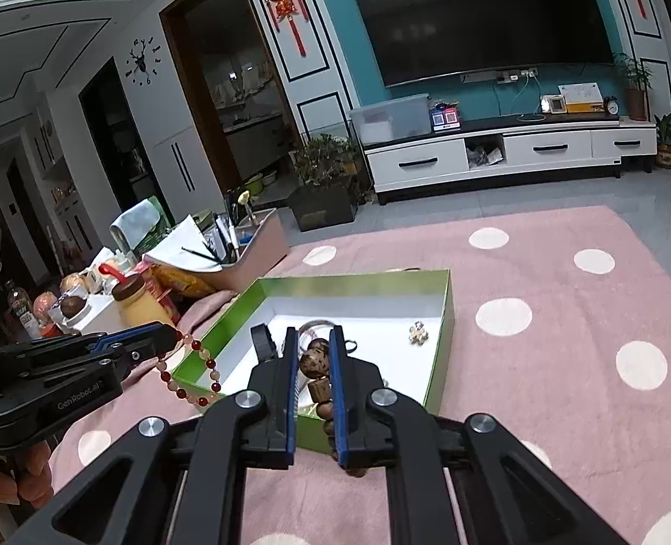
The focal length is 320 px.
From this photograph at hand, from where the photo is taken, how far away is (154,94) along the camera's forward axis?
231.0 centimetres

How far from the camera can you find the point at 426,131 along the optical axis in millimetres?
1703

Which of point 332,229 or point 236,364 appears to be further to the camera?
point 332,229

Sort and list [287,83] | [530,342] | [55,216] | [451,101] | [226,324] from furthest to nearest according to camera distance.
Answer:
[55,216] > [287,83] > [451,101] > [226,324] > [530,342]

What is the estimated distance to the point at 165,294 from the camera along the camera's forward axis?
0.546m

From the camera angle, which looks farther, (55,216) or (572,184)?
(55,216)

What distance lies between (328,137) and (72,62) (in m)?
3.106

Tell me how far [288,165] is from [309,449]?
13.153 ft

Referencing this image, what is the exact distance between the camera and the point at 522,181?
166.2 centimetres

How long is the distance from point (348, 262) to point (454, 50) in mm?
1790

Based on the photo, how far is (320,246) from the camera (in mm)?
679

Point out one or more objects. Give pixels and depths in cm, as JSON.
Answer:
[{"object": "pink dotted cloth", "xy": [555, 384], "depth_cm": 24.9}, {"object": "gold charm", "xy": [418, 333], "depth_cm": 36.0}]

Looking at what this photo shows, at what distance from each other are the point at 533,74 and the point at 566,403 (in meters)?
2.112

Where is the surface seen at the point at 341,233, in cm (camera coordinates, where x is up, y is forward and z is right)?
(22.3, 185.0, 3.4)

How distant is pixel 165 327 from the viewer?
19.3 cm

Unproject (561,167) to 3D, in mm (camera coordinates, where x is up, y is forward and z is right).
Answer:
(594, 1490, 1363)

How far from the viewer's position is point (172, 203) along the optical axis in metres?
2.989

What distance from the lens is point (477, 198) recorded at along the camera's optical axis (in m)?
1.714
